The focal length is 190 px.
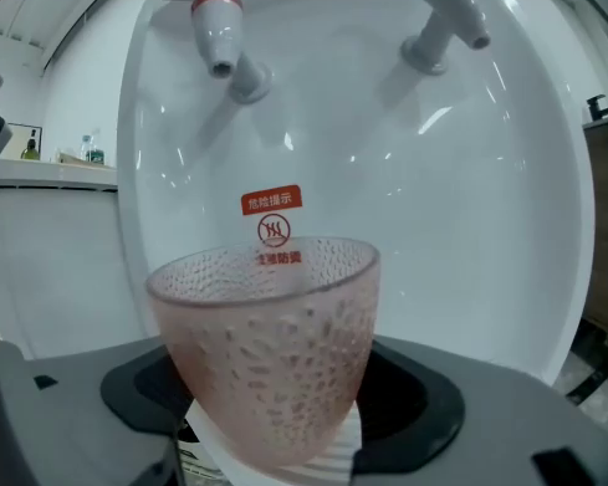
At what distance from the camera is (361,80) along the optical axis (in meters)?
0.30

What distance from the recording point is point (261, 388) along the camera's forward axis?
1.84 inches

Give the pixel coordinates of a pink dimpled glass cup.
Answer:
[265,339]

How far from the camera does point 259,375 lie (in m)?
0.05

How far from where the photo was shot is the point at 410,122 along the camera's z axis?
29.9 cm

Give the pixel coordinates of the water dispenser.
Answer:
[435,246]

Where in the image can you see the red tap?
(220,36)

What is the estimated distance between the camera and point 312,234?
1.118 feet

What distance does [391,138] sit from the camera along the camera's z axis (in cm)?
31.0
